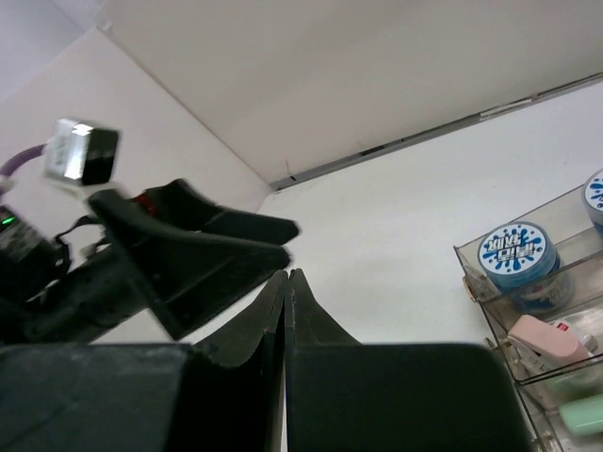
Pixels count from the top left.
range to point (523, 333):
31.4 centimetres.
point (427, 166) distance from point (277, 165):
46.5 centimetres.
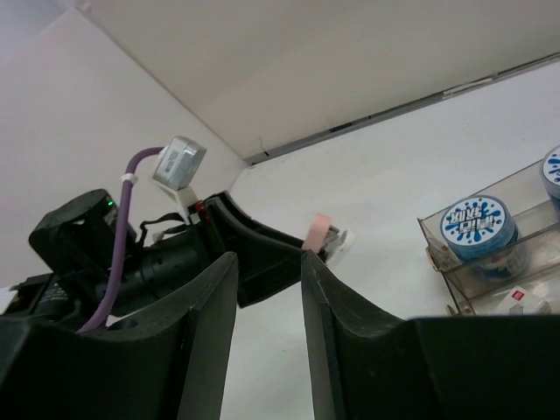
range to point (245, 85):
82.5 centimetres.
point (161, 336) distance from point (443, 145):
56.7 centimetres.
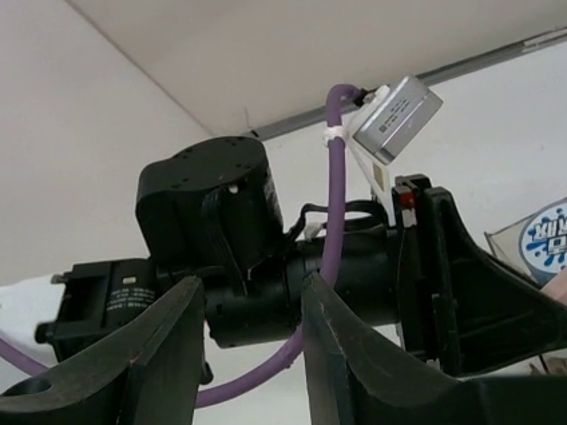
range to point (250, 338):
29.4 centimetres.
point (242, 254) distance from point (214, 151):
5.5 centimetres.
